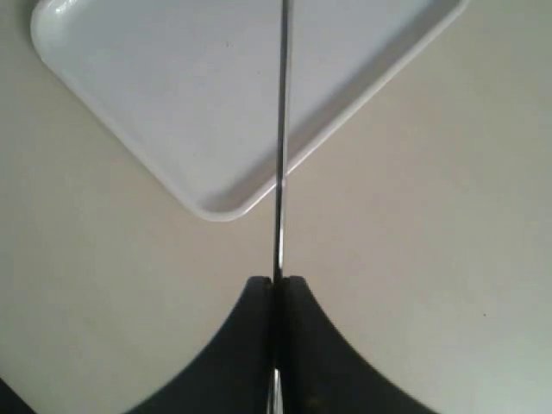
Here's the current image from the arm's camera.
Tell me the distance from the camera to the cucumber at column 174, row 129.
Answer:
I can't answer that: there isn't a cucumber in the photo.
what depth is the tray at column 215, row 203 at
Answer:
0.297 m, roughly.
